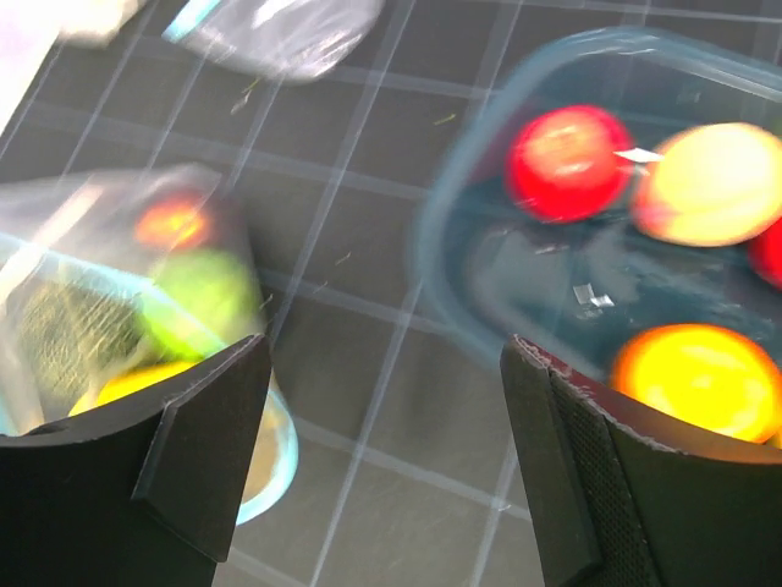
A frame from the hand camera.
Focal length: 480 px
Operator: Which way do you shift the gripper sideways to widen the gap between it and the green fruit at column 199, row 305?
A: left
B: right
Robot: B
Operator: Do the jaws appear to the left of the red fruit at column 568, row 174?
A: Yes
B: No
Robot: A
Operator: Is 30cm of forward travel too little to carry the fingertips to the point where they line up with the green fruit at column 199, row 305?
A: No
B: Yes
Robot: A
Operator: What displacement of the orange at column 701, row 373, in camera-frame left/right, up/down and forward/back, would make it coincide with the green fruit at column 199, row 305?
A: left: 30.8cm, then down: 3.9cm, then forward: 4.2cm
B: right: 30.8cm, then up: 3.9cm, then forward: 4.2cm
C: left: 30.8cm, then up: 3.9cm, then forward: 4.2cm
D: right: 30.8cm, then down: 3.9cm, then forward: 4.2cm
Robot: C
